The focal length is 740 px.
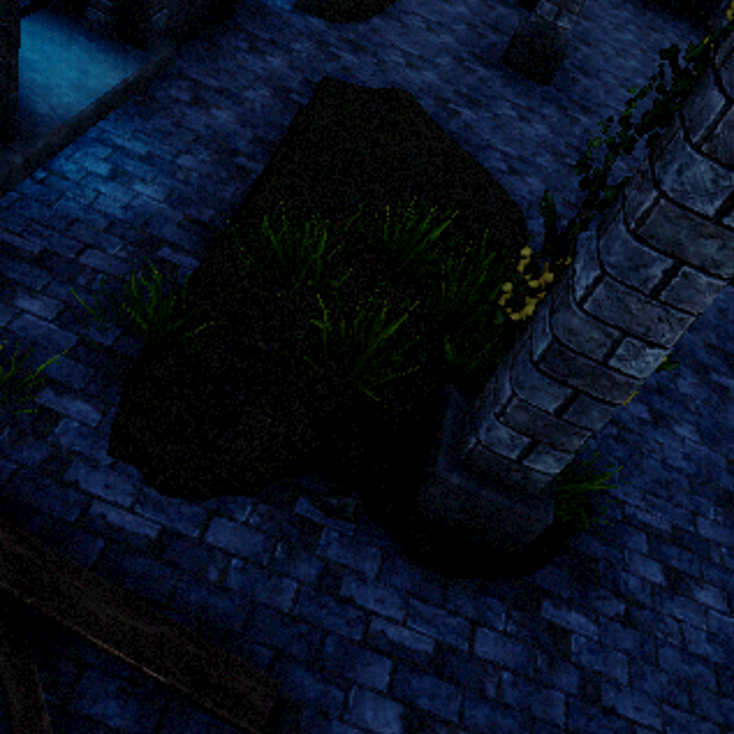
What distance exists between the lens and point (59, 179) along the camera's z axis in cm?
522

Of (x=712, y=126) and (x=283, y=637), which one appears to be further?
(x=283, y=637)

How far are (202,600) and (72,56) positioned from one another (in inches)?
152

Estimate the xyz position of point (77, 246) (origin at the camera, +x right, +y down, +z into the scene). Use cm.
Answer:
(-189, -79, 483)

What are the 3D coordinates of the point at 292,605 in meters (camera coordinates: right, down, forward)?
(-0.36, 1.17, 3.66)

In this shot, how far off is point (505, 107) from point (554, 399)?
6512 millimetres

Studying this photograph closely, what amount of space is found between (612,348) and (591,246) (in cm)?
46

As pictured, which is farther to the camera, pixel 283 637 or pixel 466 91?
pixel 466 91

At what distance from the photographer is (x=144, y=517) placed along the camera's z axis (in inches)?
146

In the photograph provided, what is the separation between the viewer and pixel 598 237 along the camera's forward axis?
128 inches

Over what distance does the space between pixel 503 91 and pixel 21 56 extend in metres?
6.24

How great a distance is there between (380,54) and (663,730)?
762 centimetres

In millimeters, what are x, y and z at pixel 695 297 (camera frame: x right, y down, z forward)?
(1348, -287, 3032)

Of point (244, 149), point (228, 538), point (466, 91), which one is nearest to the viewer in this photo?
point (228, 538)

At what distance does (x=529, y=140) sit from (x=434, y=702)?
680 centimetres

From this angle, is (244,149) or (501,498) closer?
(501,498)

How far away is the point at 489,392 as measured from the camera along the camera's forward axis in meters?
3.96

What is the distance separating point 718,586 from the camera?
4.77 metres

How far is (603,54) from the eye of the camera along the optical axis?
478 inches

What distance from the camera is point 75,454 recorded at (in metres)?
3.80

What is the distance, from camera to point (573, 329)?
129 inches

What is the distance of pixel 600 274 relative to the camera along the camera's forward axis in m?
3.10

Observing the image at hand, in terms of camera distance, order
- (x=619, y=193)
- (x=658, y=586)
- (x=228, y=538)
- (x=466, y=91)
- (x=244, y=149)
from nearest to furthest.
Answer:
(x=619, y=193) → (x=228, y=538) → (x=658, y=586) → (x=244, y=149) → (x=466, y=91)
